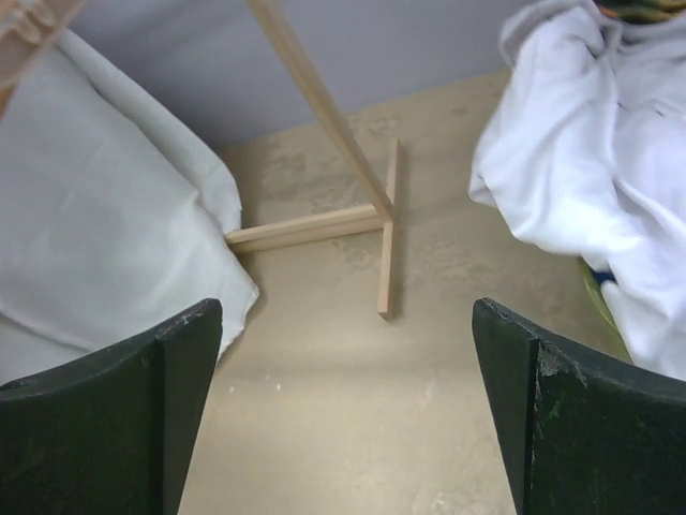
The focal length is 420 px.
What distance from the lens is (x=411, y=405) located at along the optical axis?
433mm

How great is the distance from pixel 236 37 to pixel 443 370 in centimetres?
57.5

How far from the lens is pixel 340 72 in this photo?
26.35 inches

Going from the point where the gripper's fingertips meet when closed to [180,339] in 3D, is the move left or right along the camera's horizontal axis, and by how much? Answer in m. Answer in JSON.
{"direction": "left", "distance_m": 0.045}

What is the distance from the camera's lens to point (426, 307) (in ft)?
1.576

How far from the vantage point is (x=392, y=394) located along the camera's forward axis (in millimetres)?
447

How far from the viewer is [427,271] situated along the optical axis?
502 mm

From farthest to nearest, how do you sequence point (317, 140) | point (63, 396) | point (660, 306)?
point (317, 140) → point (660, 306) → point (63, 396)

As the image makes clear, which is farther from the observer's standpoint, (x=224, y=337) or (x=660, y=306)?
(x=224, y=337)

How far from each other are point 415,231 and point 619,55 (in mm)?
274

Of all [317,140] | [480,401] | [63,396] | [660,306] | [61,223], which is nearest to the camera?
[63,396]

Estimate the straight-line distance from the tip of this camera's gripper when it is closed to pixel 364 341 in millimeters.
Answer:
351

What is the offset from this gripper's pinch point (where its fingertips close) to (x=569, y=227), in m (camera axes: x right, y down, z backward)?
(0.131, -0.037, -0.099)

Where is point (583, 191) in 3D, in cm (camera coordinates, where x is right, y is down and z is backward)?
(14.4, -4.4, -25.8)

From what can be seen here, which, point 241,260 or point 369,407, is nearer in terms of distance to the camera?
point 369,407

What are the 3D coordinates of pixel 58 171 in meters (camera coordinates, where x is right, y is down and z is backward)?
(-0.401, -0.126, -0.571)

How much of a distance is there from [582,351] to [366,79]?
2.161 feet

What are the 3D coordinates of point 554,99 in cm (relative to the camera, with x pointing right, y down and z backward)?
(14.0, -11.2, -28.5)

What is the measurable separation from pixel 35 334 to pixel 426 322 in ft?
1.682

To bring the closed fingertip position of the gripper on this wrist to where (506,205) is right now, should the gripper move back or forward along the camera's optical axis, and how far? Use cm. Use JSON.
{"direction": "forward", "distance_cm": 13.4}

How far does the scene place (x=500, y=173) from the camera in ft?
0.933

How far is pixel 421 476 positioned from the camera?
1.300 ft

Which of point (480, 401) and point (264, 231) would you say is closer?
point (480, 401)

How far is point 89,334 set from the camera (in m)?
0.583

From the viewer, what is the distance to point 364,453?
0.429 metres

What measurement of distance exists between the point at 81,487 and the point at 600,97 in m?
0.351

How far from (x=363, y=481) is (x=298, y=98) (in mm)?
597
